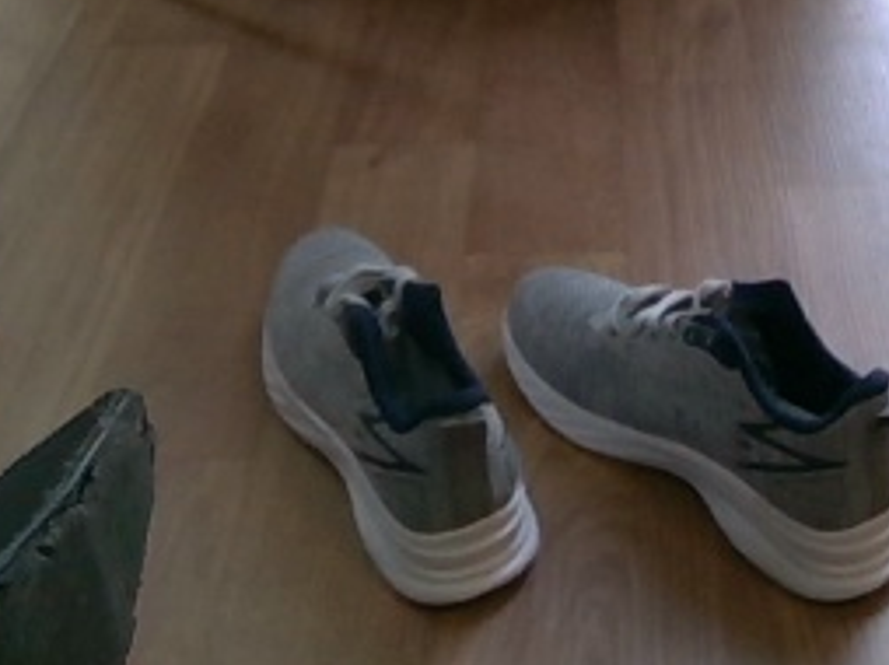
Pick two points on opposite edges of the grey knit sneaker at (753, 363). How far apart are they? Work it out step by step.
Real span ~ 11.1 cm
Endpoints: (677, 474), (796, 302)
Apparent span = sqrt((796 - 677)**2 + (474 - 302)**2) = 209 px
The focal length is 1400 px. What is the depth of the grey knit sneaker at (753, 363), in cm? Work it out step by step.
Depth = focal length * real span / apparent span = 1400 * 11.1 / 209 = 74.4 cm
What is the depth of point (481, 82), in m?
1.118
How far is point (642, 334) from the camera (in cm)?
75.2
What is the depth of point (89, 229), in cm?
95.1
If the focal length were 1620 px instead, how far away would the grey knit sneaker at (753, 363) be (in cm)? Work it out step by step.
Depth = focal length * real span / apparent span = 1620 * 11.1 / 209 = 86.0 cm
